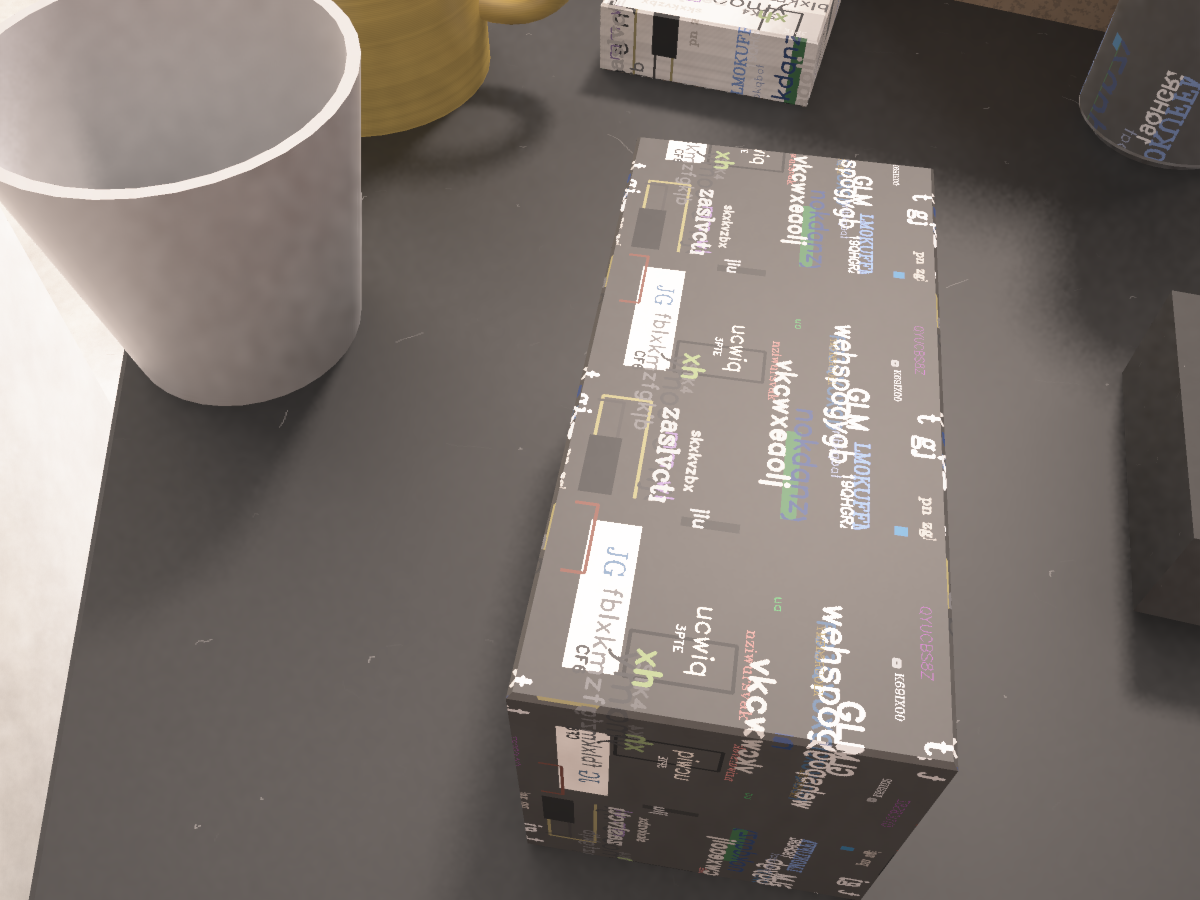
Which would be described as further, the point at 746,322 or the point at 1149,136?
the point at 1149,136

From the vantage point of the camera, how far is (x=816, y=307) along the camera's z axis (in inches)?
7.68

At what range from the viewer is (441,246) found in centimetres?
30.3

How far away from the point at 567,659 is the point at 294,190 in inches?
4.75

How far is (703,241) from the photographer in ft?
0.675

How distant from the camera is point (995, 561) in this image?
240 millimetres

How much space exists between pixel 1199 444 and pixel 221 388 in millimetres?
223

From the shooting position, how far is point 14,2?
203.1 centimetres

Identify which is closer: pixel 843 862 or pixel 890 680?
pixel 890 680

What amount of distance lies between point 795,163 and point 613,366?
69 mm

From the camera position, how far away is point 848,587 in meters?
0.159

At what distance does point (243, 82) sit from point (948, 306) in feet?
0.637

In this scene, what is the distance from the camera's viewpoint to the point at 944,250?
0.304 m

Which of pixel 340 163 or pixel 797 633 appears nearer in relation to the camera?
pixel 797 633

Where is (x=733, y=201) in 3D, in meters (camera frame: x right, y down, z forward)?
(0.027, -0.050, 0.213)

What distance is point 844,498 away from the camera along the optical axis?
16.9 centimetres

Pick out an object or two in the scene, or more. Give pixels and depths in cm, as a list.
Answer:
- cup (221, 243): 21.5 cm

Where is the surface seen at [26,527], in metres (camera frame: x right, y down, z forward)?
(-0.415, 0.056, 0.765)
